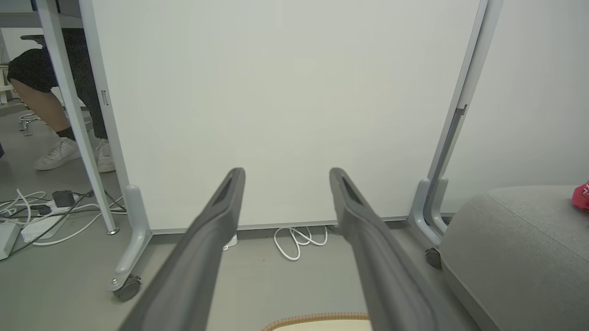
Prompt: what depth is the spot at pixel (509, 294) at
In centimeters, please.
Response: 42.3 centimeters

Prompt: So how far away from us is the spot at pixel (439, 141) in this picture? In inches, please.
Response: 29.2 inches

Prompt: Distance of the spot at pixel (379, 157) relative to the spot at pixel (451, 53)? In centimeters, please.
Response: 35.9 centimeters

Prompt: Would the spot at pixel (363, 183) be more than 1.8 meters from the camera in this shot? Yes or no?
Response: no

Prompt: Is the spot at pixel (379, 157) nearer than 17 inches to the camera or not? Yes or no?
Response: no

